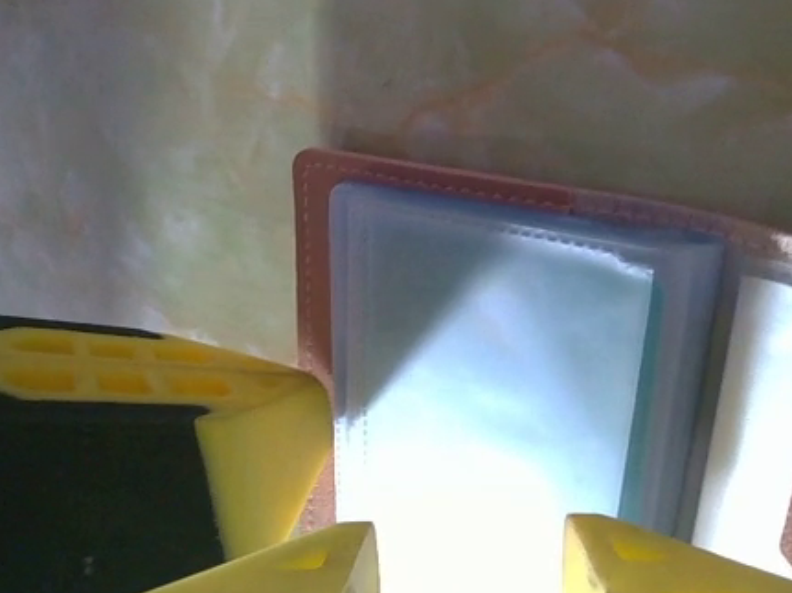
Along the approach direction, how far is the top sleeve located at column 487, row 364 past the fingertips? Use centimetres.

about 3.0 cm

